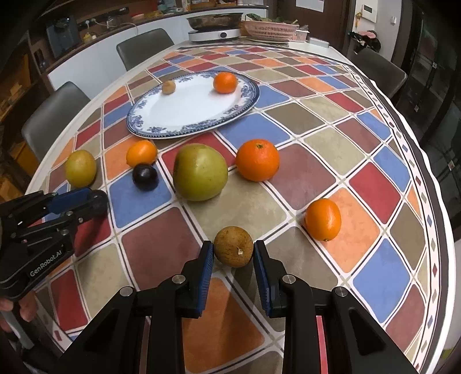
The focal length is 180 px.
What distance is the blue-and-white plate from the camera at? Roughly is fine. ~238 mm
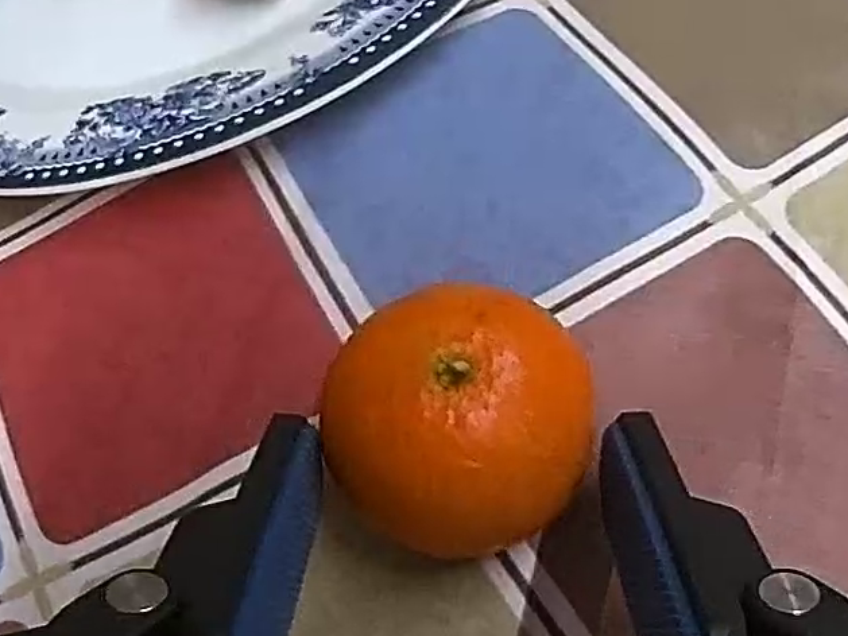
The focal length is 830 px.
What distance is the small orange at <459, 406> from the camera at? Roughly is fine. ~109 mm
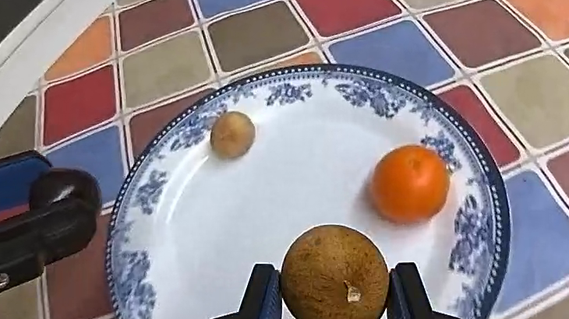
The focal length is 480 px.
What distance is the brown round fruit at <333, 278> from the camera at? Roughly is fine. ~108 mm
